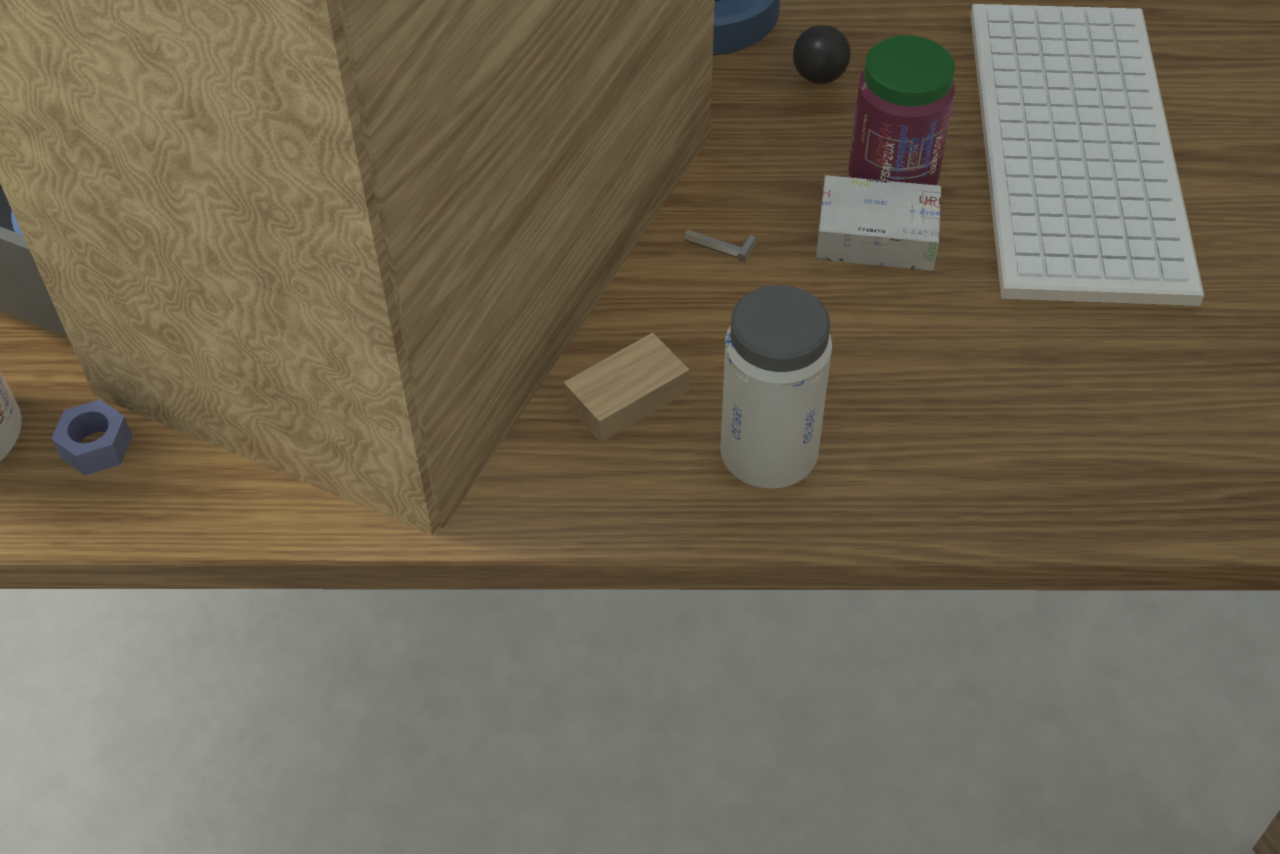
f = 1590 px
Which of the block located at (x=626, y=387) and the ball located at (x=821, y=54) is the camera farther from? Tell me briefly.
The ball is more distant.
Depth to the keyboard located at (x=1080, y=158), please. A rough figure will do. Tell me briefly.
The depth is 1119 mm.
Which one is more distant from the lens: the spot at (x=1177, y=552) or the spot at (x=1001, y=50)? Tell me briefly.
The spot at (x=1001, y=50) is farther.
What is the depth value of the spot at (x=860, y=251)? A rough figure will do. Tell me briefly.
Roughly 1071 mm from the viewpoint.
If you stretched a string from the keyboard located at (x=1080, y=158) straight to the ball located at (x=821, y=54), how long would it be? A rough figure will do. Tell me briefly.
201 mm or so.
